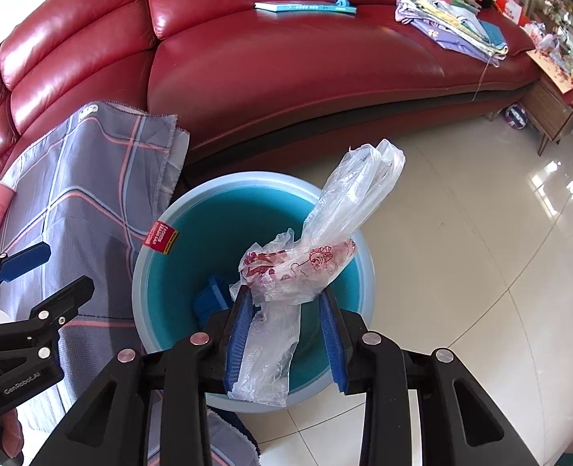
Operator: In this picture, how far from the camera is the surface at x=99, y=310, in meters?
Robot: about 0.190 m
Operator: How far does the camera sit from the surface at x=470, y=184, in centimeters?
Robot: about 73.7 cm
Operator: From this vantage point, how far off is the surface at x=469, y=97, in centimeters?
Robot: about 56.6 cm
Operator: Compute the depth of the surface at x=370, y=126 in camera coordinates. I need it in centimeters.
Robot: about 57.8 cm
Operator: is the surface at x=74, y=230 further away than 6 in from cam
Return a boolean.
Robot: true
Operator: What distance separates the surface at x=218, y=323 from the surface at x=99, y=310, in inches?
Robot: about 7.9 in
